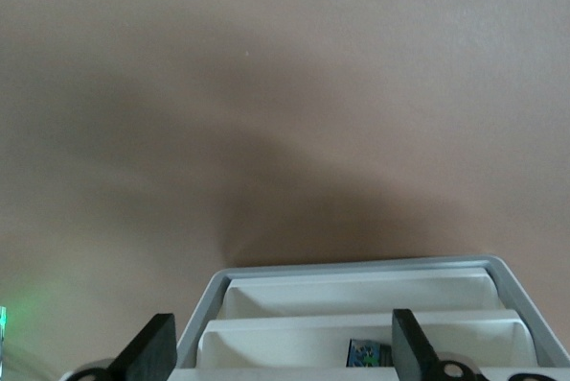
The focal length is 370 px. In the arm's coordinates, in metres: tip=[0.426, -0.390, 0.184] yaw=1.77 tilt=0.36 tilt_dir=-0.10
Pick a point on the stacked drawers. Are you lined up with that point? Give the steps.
Stacked drawers: at (364, 295)
Spot straight below the gripper: (319, 162)
Gap right in the picture ≈ 0.044 m
Gap up in the picture ≈ -0.121 m
Picture right, in the arm's axes = (cos(yaw), sin(yaw)) = (cos(1.77), sin(1.77)) = (-0.198, 0.980)
Picture up, in the arm's axes = (-sin(yaw), cos(yaw)) = (-0.980, -0.198)
Move = gap right × picture right + gap up × picture up = 0.044 × (-0.198, 0.980) + (-0.121) × (-0.980, -0.198) = (0.110, 0.067) m
Goal = tip + move = (0.426, -0.390) + (0.110, 0.067) = (0.536, -0.323) m
Length of the move = √(0.110² + 0.067²) = 0.129 m
Lined up (within 0.02 m)? 0.129 ≥ 0.02, so no
